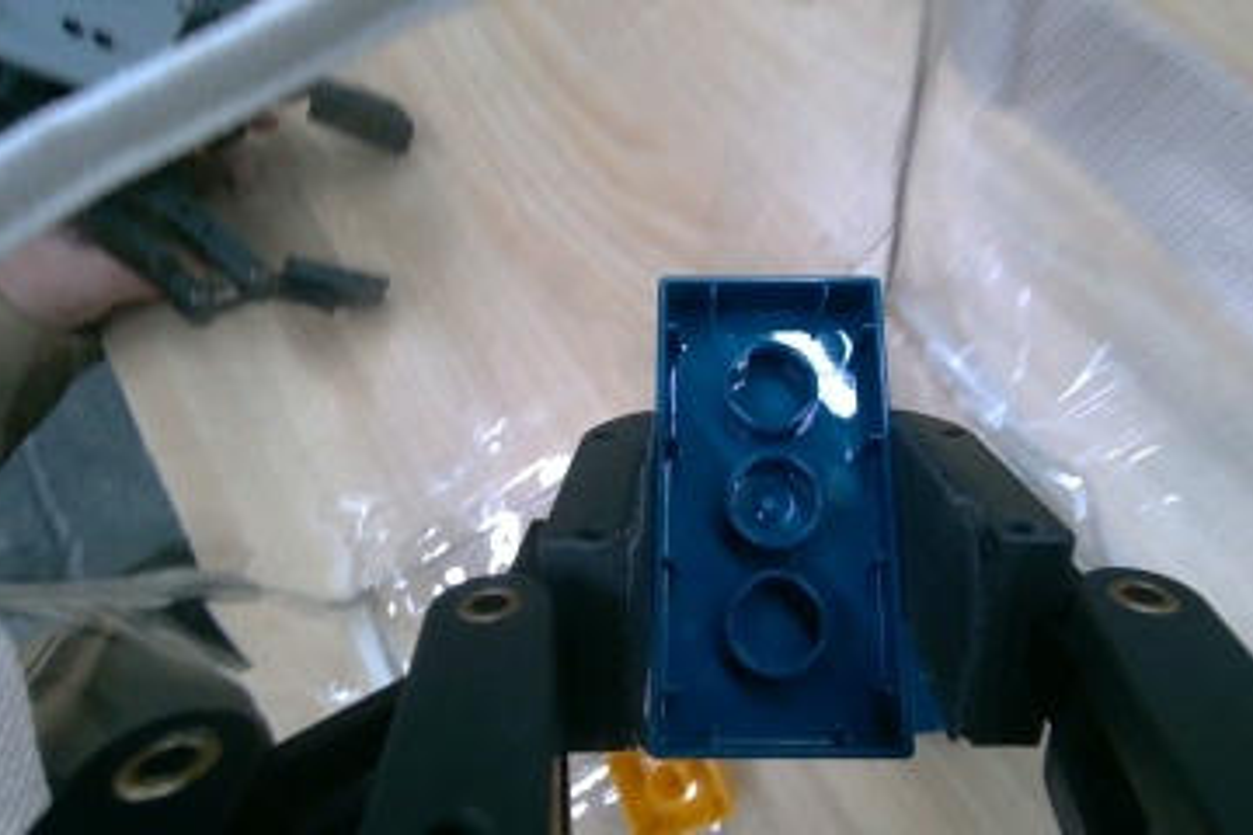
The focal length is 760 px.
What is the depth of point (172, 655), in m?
0.290
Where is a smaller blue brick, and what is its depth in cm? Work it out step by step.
Position in the image: (777, 617)
Edge pixels: (777, 280), (777, 756)
Size in the image = 756 - 280 = 476 px
Physical size ≈ 6.3 cm
Depth = focal length * physical size / size in the image = 760 * 6.3 / 476 = 10.1 cm
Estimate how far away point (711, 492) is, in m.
0.098
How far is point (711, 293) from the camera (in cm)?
10.8
